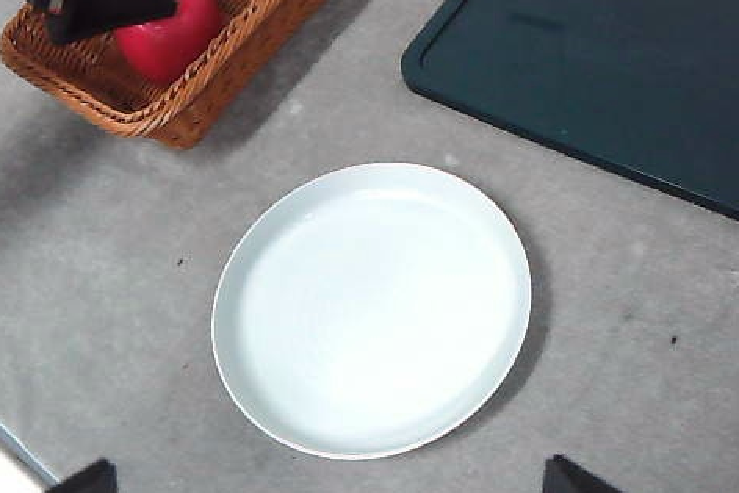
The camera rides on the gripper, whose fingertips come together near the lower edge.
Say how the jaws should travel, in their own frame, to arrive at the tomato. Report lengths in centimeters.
Left by 10.8 cm; up by 7.5 cm; forward by 40.6 cm
